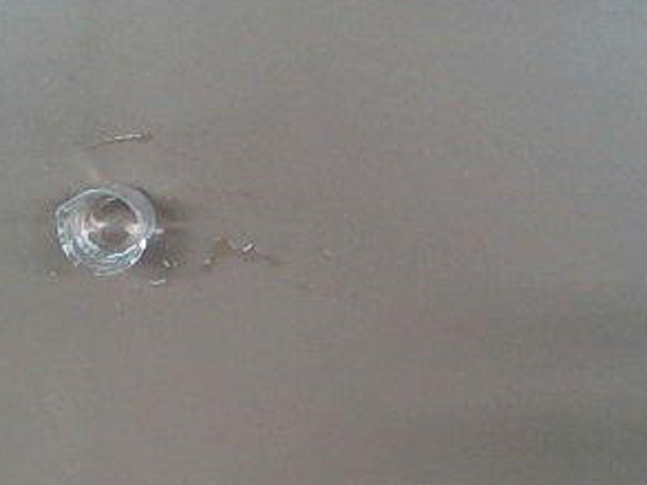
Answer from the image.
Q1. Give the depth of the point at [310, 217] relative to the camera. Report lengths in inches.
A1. 21.2 in from the camera.

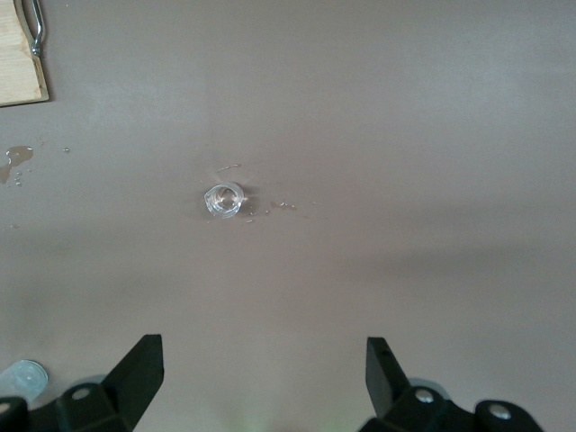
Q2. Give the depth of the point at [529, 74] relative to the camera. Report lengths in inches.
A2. 20.4 in from the camera.

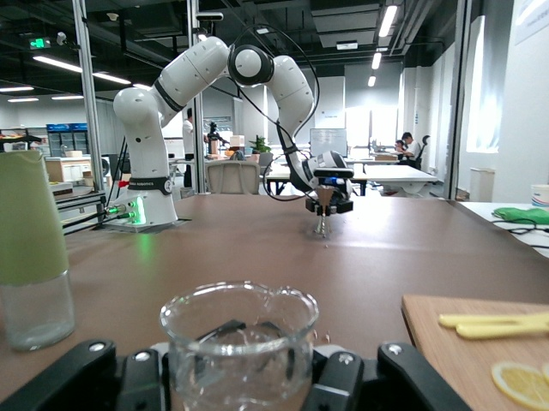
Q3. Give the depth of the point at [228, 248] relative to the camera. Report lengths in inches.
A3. 30.8 in from the camera.

